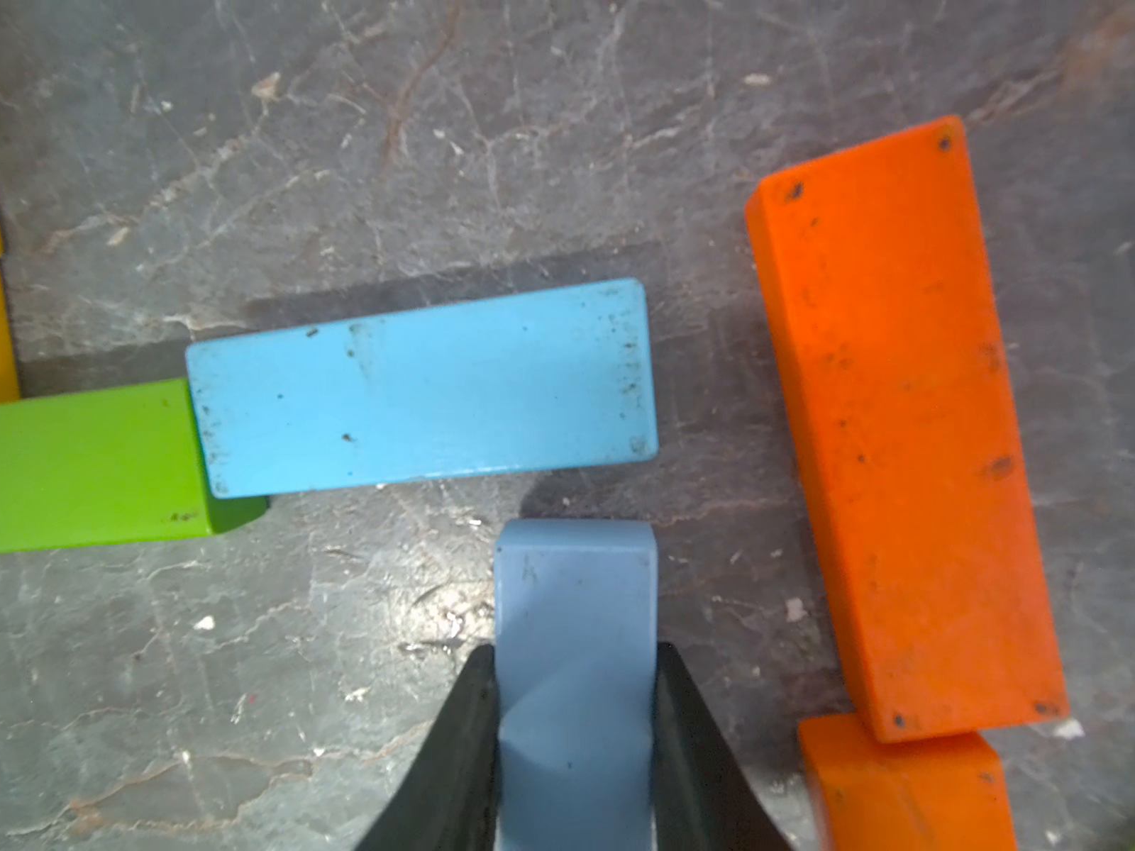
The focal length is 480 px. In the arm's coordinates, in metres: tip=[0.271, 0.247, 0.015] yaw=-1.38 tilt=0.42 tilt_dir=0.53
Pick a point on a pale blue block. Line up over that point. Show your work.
Pale blue block: at (575, 582)
Going straight down, the gripper lands at: (582, 683)
Error right in the image ≈ 0.000 m
Error up in the image ≈ 0.022 m
Image right, in the arm's axes = (cos(yaw), sin(yaw)) = (cos(-1.38), sin(-1.38)) = (0.190, -0.982)
Image up, in the arm's axes = (-sin(yaw), cos(yaw)) = (0.982, 0.190)
Move = error right × image right + error up × image up = 0.000 × (0.190, -0.982) + 0.022 × (0.982, 0.190) = (0.022, 0.004) m
Goal = tip + move = (0.271, 0.247) + (0.022, 0.004) = (0.293, 0.251) m
Distance to move = √(0.022² + 0.004²) = 0.022 m
Lined up to begin with (within 0.02 m)? 0.022 ≥ 0.02, so no
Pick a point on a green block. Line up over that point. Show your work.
Green block: at (79, 465)
Going straight down, the gripper lands at: (582, 683)
Error right in the image ≈ -0.103 m
Error up in the image ≈ 0.038 m
Image right, in the arm's axes = (cos(yaw), sin(yaw)) = (cos(-1.38), sin(-1.38)) = (0.190, -0.982)
Image up, in the arm's axes = (-sin(yaw), cos(yaw)) = (0.982, 0.190)
Move = error right × image right + error up × image up = -0.103 × (0.190, -0.982) + 0.038 × (0.982, 0.190) = (0.018, 0.108) m
Goal = tip + move = (0.271, 0.247) + (0.018, 0.108) = (0.289, 0.355) m
Distance to move = √(0.018² + 0.108²) = 0.109 m
Lined up to begin with (within 0.02 m)? 0.109 ≥ 0.02, so no
